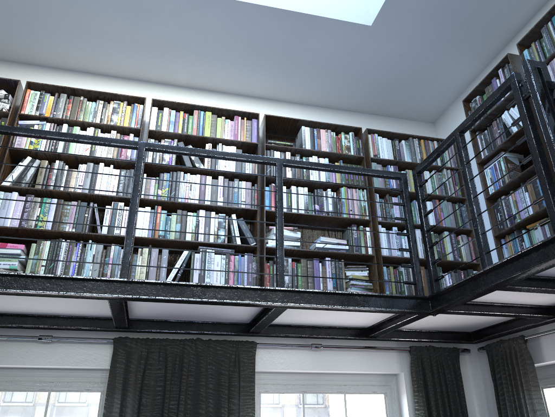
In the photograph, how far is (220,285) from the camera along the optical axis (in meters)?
2.54

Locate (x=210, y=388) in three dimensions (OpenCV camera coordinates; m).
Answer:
(-0.44, 1.29, 3.10)

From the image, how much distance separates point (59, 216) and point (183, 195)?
82cm

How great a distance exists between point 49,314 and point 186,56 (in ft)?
7.06

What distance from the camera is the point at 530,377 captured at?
3108 mm

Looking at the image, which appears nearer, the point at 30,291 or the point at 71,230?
the point at 30,291

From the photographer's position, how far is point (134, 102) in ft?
12.4

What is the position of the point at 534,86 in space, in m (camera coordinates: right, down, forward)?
(1.16, -0.46, 2.17)

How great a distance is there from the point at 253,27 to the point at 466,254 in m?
2.43

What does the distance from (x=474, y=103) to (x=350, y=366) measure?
7.15 feet

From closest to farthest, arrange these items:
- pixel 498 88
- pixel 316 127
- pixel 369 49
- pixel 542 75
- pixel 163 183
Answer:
pixel 542 75 → pixel 498 88 → pixel 163 183 → pixel 369 49 → pixel 316 127

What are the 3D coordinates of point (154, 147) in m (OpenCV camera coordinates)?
(-0.72, -0.24, 2.83)

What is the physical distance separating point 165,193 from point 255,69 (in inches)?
52.6

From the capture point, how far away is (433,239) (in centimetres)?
383

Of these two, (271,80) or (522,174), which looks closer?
(522,174)

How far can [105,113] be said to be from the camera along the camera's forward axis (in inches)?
143

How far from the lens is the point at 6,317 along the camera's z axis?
3.03 m

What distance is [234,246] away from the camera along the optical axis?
11.2 feet

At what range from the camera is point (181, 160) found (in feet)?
12.0

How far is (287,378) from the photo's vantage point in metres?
3.46

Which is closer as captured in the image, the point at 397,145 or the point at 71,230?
the point at 71,230

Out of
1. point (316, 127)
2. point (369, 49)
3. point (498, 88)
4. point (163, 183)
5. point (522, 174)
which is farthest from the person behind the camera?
point (316, 127)

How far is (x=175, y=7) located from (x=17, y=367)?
2622mm
